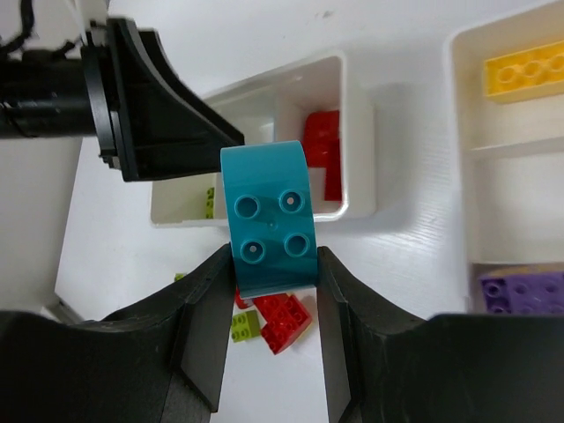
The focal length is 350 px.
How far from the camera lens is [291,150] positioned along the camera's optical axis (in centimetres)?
13.3

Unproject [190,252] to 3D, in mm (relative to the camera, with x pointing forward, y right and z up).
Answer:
(507, -145, -64)

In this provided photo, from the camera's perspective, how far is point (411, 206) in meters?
0.328

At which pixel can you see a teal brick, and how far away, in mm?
(269, 221), 126 mm

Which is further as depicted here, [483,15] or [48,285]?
[48,285]

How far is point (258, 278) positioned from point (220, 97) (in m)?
0.291

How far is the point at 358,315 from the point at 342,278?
0.029 m

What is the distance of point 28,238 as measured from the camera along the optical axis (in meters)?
0.726

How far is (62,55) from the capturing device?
9.32 inches

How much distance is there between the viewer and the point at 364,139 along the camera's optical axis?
31.7 cm

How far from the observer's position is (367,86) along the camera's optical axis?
36.5 cm

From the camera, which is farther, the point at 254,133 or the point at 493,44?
the point at 254,133

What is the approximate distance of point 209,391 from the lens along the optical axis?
96 mm

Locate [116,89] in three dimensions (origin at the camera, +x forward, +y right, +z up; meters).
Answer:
(0.215, -0.109, 0.075)

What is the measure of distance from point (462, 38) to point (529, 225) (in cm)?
15.4

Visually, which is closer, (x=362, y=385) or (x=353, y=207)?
(x=362, y=385)

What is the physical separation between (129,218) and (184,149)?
0.431 m

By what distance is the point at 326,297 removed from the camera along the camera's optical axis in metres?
0.096
